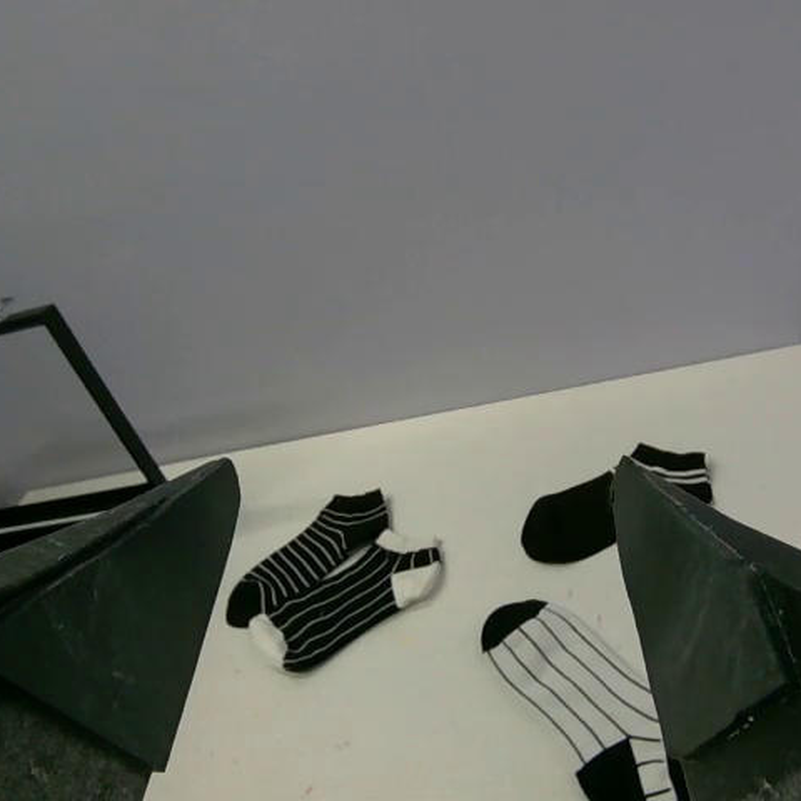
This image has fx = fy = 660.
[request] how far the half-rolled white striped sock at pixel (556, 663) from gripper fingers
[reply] Approx. 16.9 inches
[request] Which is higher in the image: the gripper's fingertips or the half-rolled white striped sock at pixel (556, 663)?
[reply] The gripper's fingertips
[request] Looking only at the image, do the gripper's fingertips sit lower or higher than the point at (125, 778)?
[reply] Higher
